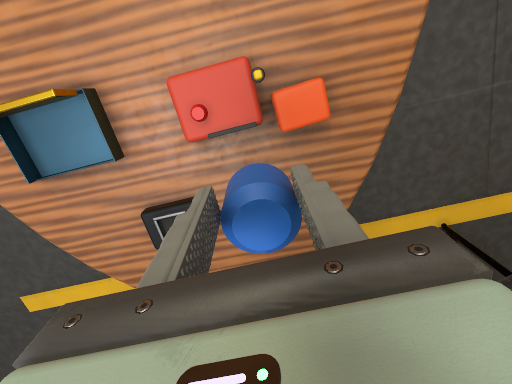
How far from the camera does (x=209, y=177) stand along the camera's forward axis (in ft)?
1.77

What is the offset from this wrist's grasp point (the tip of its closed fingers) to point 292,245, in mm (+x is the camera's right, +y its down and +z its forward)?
(82, 119, 410)

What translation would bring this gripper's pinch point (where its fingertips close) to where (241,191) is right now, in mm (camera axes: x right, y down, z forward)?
(-8, 0, -13)

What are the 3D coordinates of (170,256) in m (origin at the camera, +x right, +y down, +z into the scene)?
(-0.035, 0.027, 0.110)

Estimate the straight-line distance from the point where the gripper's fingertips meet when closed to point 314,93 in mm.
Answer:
318

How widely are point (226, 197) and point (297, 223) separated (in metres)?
0.05

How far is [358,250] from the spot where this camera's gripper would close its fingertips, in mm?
120

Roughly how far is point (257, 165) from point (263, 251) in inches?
2.56

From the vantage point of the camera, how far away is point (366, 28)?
1.458ft

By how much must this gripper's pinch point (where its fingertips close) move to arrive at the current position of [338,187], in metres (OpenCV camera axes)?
(0.169, -0.009, 0.360)

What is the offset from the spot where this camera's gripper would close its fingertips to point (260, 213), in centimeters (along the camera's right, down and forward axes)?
(0.4, 1.4, -1.3)

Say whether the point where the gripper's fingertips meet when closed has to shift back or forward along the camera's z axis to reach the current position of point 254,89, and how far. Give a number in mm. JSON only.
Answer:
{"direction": "forward", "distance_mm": 246}

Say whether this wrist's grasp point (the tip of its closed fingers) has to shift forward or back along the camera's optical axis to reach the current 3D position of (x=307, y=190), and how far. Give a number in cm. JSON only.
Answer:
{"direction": "back", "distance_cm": 4.8}

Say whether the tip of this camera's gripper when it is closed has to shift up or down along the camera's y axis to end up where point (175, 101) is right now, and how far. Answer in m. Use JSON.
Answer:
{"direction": "up", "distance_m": 0.148}

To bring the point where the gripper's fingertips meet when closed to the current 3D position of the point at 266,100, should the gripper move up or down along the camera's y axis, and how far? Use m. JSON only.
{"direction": "up", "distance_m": 0.167}

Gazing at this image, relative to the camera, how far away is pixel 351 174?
0.54 metres

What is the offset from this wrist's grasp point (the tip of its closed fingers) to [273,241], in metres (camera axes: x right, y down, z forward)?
(0.013, 0.033, -0.005)

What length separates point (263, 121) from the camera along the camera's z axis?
19.65 inches

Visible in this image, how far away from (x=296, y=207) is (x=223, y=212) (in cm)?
4.9

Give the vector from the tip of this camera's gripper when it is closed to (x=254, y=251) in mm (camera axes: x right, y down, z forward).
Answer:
(0, 42, 2)
